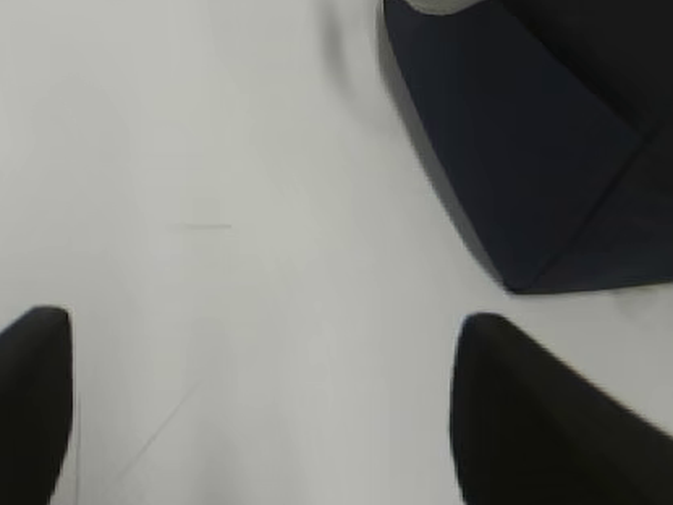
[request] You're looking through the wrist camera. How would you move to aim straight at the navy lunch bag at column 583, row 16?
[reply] 13 cm right and 2 cm up in the gripper frame.
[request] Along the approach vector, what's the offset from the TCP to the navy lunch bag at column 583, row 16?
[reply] Close to 24 cm.
